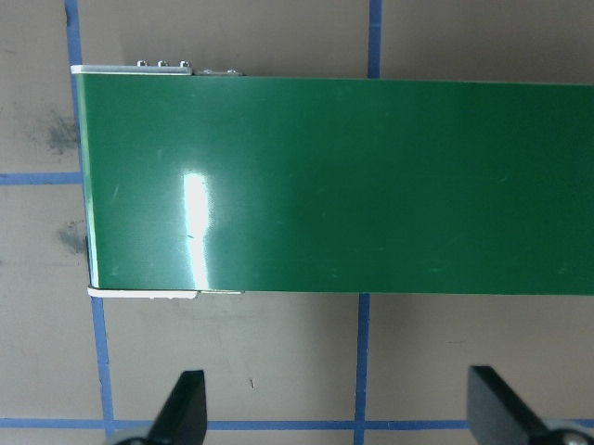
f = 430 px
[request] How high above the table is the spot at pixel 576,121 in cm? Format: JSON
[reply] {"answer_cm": 6.5}
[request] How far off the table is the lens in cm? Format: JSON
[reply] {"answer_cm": 36.8}
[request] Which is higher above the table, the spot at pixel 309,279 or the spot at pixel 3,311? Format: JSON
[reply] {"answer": "spot at pixel 309,279"}
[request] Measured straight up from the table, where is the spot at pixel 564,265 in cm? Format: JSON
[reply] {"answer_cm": 6.7}
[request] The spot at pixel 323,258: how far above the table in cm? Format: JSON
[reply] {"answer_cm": 6.7}
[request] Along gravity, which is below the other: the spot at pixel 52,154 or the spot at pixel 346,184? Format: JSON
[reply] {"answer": "spot at pixel 52,154"}
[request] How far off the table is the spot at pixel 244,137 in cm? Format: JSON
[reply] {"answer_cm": 6.5}
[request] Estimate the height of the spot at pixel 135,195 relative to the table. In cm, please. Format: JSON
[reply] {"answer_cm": 6.6}
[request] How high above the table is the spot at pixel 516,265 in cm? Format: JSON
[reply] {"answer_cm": 6.8}
